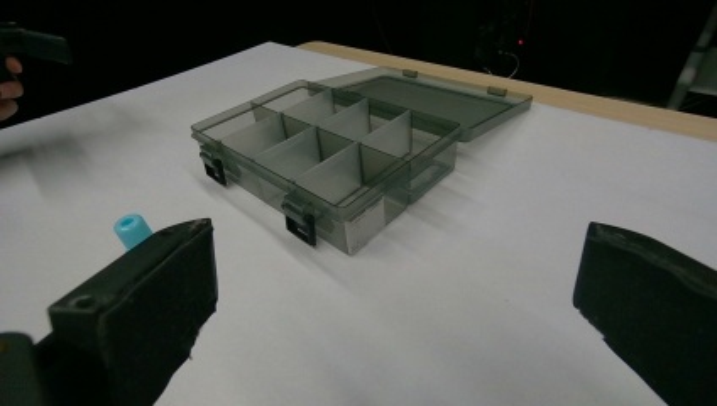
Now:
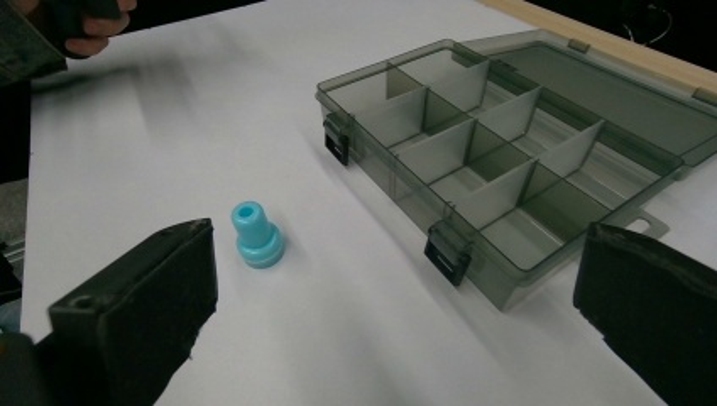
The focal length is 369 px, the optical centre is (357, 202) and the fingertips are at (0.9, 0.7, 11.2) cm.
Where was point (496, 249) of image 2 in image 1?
[322, 200]
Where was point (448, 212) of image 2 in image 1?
[293, 188]
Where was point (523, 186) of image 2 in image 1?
[359, 166]
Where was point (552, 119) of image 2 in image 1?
[383, 120]
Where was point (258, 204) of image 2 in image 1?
[139, 215]
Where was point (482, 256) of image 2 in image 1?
[319, 211]
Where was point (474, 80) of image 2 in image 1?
[321, 104]
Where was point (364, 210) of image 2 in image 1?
[241, 214]
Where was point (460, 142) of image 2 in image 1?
[311, 146]
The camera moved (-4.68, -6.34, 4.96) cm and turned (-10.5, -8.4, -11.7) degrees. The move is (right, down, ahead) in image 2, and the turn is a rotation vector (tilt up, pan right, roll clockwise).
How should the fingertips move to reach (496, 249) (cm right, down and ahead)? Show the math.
Match in image 1: (322, 200)
Lens distortion: small
Corrected for the turn = (322, 200) rotated by (10.5, 8.4, 11.7) degrees = (384, 130)
Parallax in y = 130 - 249 = -119 px
Pixels from centre = 130 - 202 = -72 px
Depth = (focal length * move down - pixels from centre * move ahead) / parallax = (369 * (-6.34) - (-72) * 4.96) / (-119) = (-2339.46 - (-357.12)) / (-119) = -1982.34 / (-119) = 16.7 cm
Right of the camera = (x - centre x) * depth / focal length = (496 - 357) * 16.7 / 369 = 6.3 cm
Down from the camera = (y - centre y) * depth / focal length = (249 - 202) * 16.7 / 369 = 2.1 cm
From the fingertips = (right, down, depth) - fingertips = (6.3, 2.1, 16.7) - (0.9, 0.7, 11.2) = (5.4, 1.4, 5.5) cm
Between the fingers? no
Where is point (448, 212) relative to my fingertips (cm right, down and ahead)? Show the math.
Match in image 1: (293, 188)
Lens distortion: small
Corrected for the turn = (293, 188) rotated by (10.5, 8.4, 11.7) degrees = (358, 113)
Parallax in y = 113 - 212 = -99 px
Pixels from centre = 113 - 202 = -89 px
Depth = (focal length * move down - pixels from centre * move ahead) / parallax = (369 * (-6.34) - (-89) * 4.96) / (-99) = (-2339.46 - (-441.44)) / (-99) = -1898.02 / (-99) = 19.2 cm
Right of the camera = (x - centre x) * depth / focal length = (448 - 357) * 19.2 / 369 = 4.7 cm
Down from the camera = (y - centre y) * depth / focal length = (212 - 202) * 19.2 / 369 = 0.5 cm
From the fingertips = (right, down, depth) - fingertips = (4.7, 0.5, 19.2) - (0.9, 0.7, 11.2) = (3.8, -0.2, 8.0) cm
Between the fingers? no
